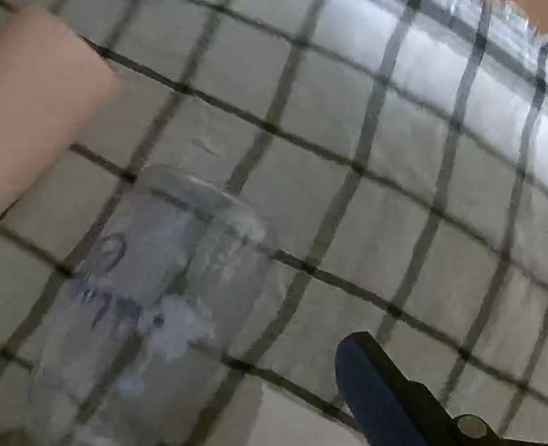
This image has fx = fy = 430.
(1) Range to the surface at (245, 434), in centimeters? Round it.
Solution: 15 centimeters
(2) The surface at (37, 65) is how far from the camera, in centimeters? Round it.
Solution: 16 centimeters
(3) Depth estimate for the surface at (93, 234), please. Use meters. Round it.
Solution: 0.21 meters
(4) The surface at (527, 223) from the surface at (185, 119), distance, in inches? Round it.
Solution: 9 inches
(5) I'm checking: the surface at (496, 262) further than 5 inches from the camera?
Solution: yes
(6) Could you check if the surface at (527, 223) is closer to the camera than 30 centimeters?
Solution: yes
